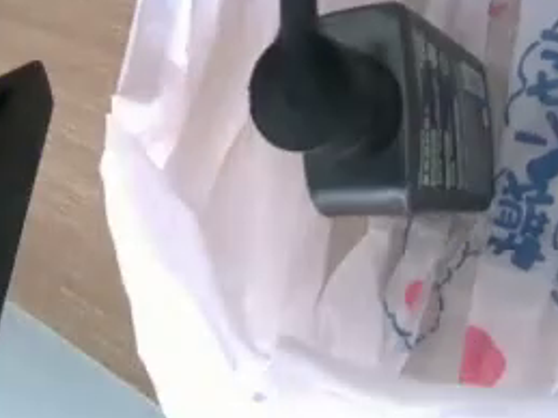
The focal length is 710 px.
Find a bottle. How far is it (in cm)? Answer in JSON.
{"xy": [365, 85], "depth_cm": 19.0}
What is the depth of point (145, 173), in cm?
25.4
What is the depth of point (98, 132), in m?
0.406
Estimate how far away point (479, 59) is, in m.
0.289
